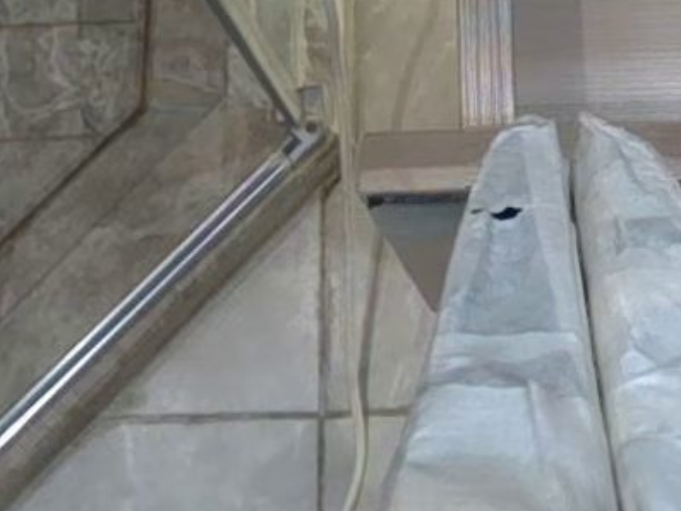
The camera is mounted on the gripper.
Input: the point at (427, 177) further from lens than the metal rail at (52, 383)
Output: no
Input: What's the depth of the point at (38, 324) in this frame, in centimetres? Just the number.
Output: 71.3
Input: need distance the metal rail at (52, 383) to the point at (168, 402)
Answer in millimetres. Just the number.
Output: 71
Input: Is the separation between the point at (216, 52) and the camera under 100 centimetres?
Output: yes
